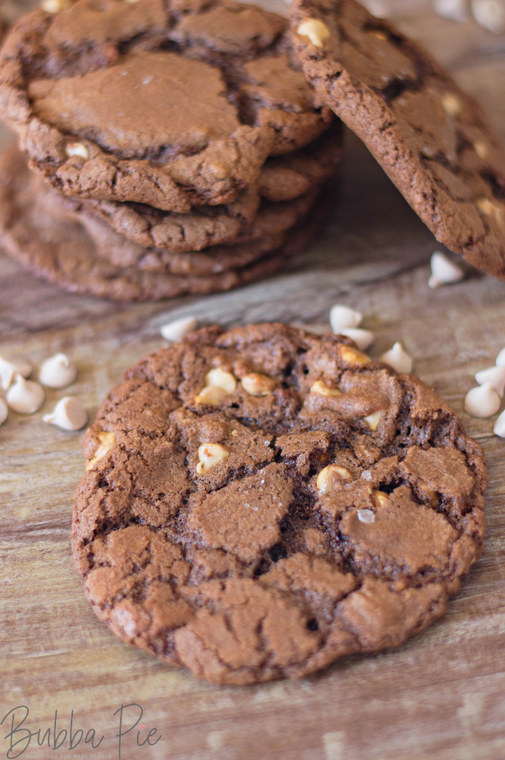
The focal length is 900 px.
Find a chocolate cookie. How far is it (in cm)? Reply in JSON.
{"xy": [272, 504], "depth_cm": 20.4}
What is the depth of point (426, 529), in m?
0.200
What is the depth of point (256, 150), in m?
0.227
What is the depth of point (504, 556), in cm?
20.8
